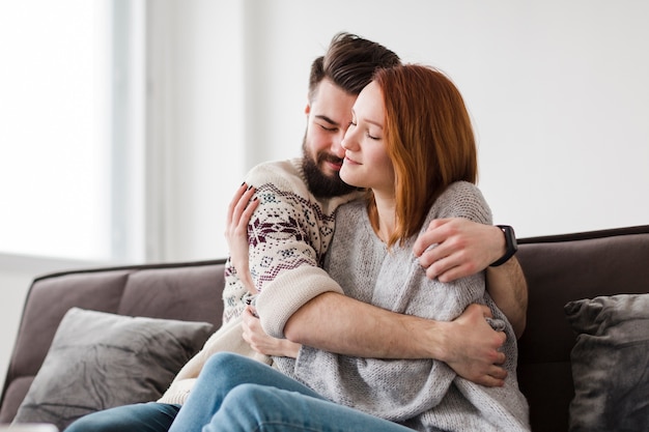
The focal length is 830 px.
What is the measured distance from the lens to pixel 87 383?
2.08 meters

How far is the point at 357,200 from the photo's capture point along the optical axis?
178 cm

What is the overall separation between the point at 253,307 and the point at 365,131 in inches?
17.3

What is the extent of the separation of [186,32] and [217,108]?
0.41 metres

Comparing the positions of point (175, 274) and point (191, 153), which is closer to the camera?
point (175, 274)

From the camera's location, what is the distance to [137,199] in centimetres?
378

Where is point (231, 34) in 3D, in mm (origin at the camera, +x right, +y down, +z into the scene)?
(-409, -799, 3664)

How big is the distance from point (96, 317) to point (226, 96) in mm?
1654

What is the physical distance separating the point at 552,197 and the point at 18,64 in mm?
2121

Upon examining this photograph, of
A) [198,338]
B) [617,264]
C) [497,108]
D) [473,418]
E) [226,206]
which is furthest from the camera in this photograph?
[226,206]

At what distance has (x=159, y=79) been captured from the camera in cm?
383

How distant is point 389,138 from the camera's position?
1527 millimetres

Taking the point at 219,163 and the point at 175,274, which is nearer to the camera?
the point at 175,274

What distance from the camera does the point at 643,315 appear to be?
151 cm

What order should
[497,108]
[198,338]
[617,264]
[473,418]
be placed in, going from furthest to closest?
1. [497,108]
2. [198,338]
3. [617,264]
4. [473,418]

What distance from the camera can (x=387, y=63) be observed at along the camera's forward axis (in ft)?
6.12

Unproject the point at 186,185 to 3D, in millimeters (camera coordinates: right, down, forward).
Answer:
(-628, -136, 3777)

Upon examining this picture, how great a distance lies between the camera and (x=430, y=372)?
1.42m

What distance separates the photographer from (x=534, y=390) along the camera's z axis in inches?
67.2

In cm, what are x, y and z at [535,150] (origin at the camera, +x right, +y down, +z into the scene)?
(70, -22, 276)

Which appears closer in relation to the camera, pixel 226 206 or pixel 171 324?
pixel 171 324

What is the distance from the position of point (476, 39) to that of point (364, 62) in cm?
119

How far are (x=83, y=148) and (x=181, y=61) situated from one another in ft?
1.99
